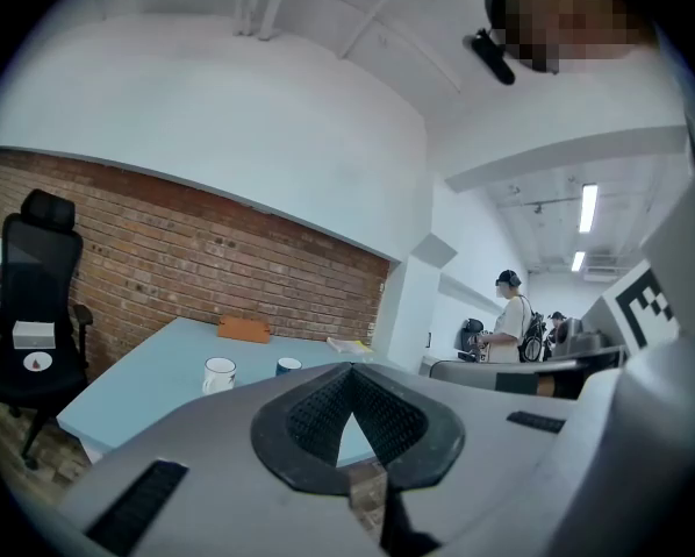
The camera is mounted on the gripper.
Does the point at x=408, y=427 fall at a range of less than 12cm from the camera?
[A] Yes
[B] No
[A]
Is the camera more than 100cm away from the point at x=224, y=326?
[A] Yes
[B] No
[B]
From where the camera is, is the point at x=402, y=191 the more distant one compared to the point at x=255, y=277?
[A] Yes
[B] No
[A]
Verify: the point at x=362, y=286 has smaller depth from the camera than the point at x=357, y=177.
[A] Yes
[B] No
[B]
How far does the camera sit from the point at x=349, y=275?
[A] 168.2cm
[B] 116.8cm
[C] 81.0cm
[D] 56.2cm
[B]
